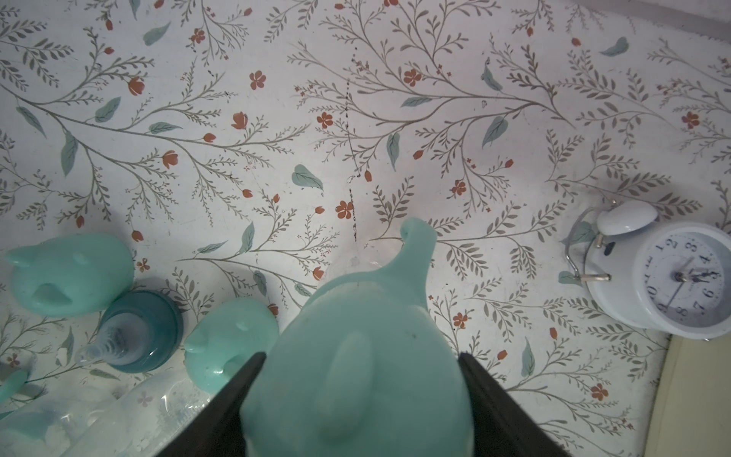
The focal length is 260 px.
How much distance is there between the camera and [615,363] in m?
0.234

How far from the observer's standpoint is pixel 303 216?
24.2cm

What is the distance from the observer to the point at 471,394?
8.3cm

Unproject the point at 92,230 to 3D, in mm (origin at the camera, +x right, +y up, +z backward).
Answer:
(-258, -6, -243)

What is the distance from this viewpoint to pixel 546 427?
23.3cm

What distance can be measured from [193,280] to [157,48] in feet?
0.697

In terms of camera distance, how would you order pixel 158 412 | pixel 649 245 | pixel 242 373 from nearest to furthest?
pixel 242 373 < pixel 649 245 < pixel 158 412

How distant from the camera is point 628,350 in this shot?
234mm

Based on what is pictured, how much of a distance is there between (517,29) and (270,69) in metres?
0.240

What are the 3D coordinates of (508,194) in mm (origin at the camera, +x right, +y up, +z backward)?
(136, 25, -239)

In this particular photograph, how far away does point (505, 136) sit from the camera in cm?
24.1

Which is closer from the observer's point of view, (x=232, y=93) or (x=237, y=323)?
(x=237, y=323)

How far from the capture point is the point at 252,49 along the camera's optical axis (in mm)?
246

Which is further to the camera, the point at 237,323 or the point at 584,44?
the point at 584,44

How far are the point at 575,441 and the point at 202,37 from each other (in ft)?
1.632

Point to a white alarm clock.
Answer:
(669,277)

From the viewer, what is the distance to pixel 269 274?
240 mm

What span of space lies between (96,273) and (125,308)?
0.035 m
